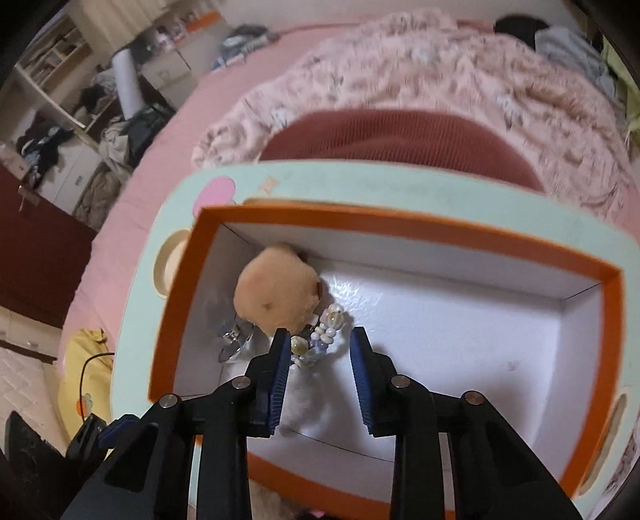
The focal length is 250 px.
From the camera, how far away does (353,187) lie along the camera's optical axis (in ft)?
0.612

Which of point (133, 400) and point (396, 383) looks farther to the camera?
point (133, 400)

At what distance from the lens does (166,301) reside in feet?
0.427

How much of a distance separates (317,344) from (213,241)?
0.097 m

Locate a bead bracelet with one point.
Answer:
(320, 340)

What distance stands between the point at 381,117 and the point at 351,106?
0.257 metres

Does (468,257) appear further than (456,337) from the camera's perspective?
No

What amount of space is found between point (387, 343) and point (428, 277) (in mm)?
50

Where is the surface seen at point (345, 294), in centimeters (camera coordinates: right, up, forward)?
(1.7, -1.5, 16.6)

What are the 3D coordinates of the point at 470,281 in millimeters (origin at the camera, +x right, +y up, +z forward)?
(96, -6, 136)

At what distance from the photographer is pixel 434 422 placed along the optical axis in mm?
55

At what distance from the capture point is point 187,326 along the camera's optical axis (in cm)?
14.2

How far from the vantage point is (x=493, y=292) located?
132 mm

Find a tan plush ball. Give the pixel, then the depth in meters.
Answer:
(276,292), 0.145 meters

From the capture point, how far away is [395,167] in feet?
0.588

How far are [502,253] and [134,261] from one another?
0.763 m

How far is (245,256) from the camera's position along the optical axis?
182mm

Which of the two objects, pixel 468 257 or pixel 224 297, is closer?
pixel 468 257

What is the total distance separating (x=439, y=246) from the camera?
0.372ft
